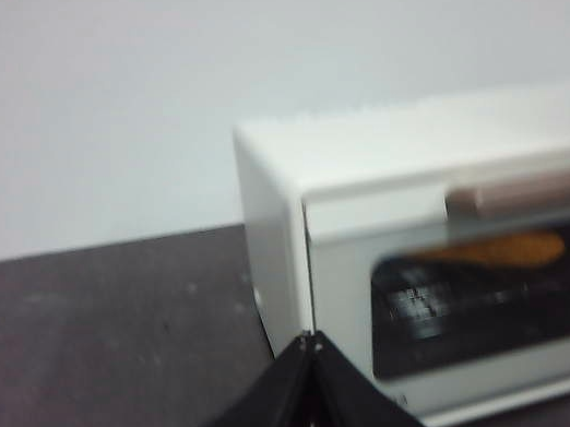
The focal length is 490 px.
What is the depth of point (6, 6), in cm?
59.7
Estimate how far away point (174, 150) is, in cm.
70.2
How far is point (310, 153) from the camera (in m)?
0.292
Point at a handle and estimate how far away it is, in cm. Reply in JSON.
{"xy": [544, 191], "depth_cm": 23.6}
